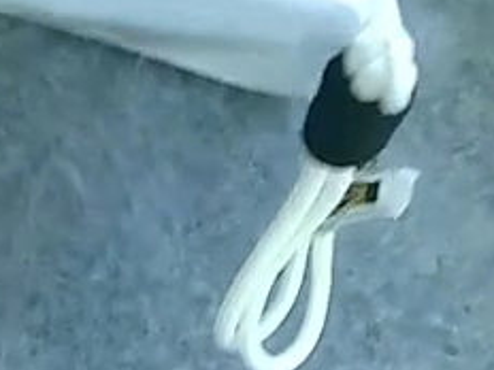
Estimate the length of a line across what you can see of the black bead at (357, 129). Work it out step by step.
True size ≈ 1.8 cm
Edge pixels: (313, 96), (381, 147)
Size in pixels = √((381 - 313)² + (147 - 96)²) = 85 px
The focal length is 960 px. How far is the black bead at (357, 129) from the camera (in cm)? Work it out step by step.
Distance = focal length × true size / size in pixels = 960 × 1.8 / 85 = 20.3 cm
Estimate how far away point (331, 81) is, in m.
0.18
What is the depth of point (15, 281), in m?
0.32
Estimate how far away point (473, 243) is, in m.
0.33
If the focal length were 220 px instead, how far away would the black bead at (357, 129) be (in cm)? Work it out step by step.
Distance = focal length × true size / size in pixels = 220 × 1.8 / 85 = 4.7 cm
